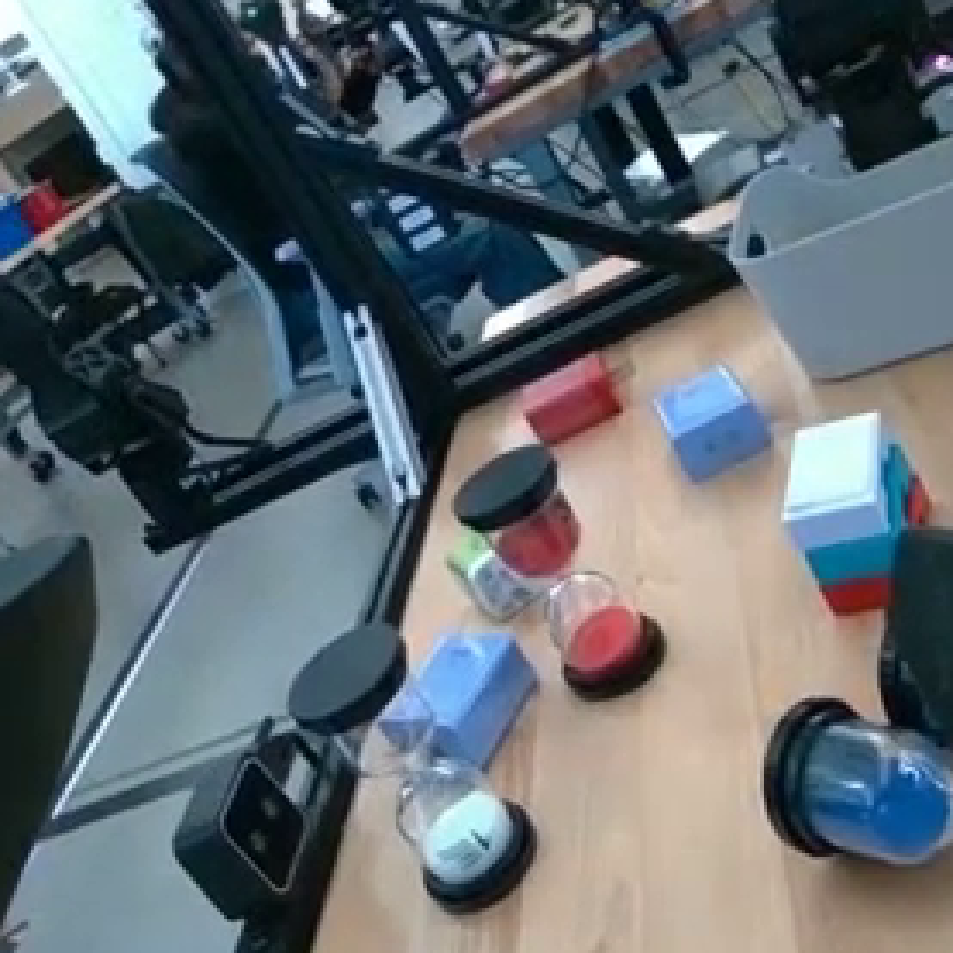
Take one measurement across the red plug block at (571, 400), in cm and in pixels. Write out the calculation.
True size: about 6.0 cm
Opposite edges: (528, 422), (614, 379)
Size in pixels = sqrt((614 - 528)^2 + (422 - 379)^2) = 96 px
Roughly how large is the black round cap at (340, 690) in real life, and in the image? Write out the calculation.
True size: about 4.4 cm
Opposite edges: (304, 727), (396, 635)
Size in pixels = sqrt((396 - 304)^2 + (727 - 635)^2) = 130 px
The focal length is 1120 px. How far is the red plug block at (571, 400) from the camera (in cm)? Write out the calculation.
Distance from the camera = focal length * true size / size in pixels = 1120 * 6.0 / 96 = 70.0 cm
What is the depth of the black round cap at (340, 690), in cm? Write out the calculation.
Distance from the camera = focal length * true size / size in pixels = 1120 * 4.4 / 130 = 37.9 cm
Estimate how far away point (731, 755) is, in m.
0.395
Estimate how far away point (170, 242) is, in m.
5.120
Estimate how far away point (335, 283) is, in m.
0.794
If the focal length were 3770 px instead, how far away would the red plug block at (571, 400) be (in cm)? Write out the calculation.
Distance from the camera = focal length * true size / size in pixels = 3770 * 6.0 / 96 = 235.6 cm
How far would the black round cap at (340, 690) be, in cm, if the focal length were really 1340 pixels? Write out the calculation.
Distance from the camera = focal length * true size / size in pixels = 1340 * 4.4 / 130 = 45.4 cm
